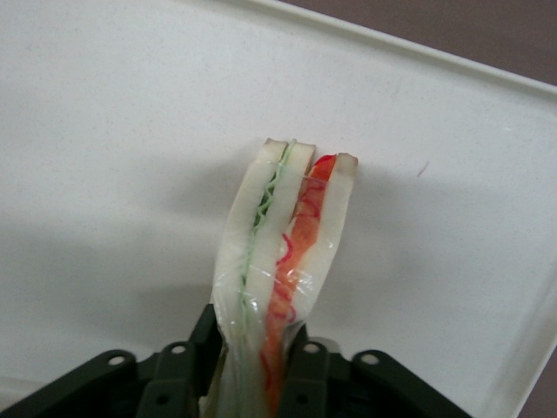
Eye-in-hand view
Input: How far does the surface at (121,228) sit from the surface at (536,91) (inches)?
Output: 9.4
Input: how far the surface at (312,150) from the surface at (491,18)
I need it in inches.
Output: 4.4
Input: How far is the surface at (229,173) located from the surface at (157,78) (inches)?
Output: 2.4
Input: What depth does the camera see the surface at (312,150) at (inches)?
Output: 7.0
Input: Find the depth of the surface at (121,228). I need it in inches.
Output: 7.6
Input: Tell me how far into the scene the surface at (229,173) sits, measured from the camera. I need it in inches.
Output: 7.3
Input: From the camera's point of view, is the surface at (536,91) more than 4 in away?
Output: yes
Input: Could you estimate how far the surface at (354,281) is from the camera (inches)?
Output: 8.1
